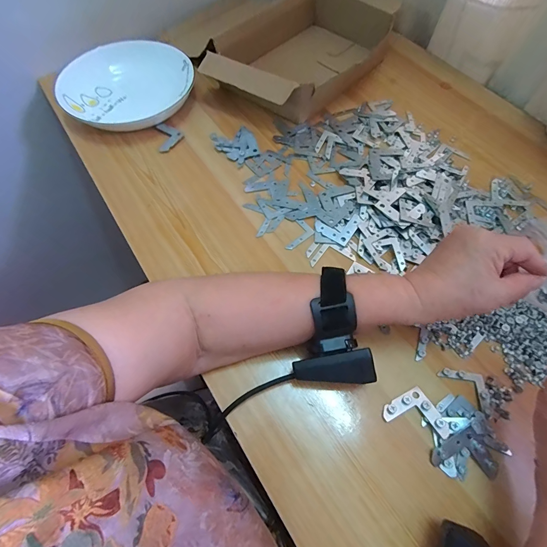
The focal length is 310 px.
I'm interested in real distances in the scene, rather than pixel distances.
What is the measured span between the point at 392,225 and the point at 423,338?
5.32 inches

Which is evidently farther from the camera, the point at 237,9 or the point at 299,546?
the point at 237,9

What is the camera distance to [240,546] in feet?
0.583

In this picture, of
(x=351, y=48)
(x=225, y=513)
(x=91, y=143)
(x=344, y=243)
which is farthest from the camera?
(x=351, y=48)

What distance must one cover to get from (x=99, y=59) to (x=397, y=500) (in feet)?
2.394

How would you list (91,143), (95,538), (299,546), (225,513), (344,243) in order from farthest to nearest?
(91,143) > (344,243) > (299,546) > (225,513) > (95,538)

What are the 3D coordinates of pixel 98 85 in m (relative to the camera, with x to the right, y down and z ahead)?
(-0.294, -0.317, 0.521)

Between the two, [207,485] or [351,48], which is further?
[351,48]

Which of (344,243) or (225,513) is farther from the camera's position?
(344,243)

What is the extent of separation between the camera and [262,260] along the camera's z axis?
0.368 meters

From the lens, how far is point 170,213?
40.3 cm

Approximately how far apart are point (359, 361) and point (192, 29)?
72.9 cm

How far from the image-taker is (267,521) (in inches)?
11.29

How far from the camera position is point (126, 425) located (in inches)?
7.71

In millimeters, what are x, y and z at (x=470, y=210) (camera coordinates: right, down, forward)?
(249, -80, 392)

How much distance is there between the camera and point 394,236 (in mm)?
369

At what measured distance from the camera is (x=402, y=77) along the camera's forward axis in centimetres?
53.9

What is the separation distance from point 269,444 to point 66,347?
0.624 feet

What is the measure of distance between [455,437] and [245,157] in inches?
15.91

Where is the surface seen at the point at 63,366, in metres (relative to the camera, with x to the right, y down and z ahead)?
(-0.113, 0.050, 0.167)

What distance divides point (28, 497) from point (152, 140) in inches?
18.02

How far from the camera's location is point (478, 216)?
388 mm

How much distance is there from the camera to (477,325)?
322 mm
